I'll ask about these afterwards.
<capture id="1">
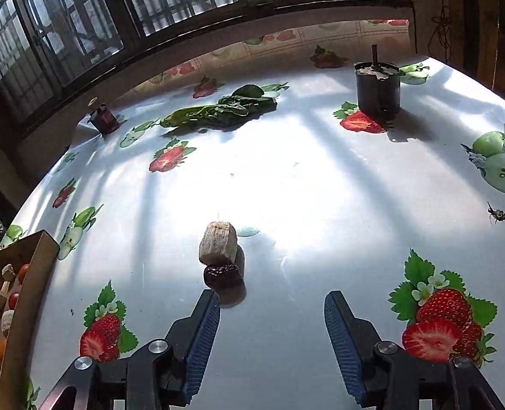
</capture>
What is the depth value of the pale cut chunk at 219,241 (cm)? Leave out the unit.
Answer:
18.9
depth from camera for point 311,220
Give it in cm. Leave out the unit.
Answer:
20.9
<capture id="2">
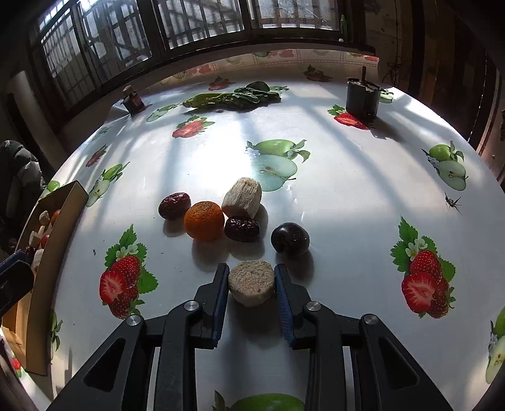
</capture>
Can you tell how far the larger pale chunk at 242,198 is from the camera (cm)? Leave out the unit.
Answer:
14.5
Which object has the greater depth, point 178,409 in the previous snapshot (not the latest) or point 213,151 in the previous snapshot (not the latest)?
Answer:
point 213,151 in the previous snapshot (not the latest)
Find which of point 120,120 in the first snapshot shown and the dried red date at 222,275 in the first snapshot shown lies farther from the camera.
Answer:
point 120,120 in the first snapshot shown
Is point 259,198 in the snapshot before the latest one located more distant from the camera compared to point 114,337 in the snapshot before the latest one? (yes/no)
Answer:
Yes
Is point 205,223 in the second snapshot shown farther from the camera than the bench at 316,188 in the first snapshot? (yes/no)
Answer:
No
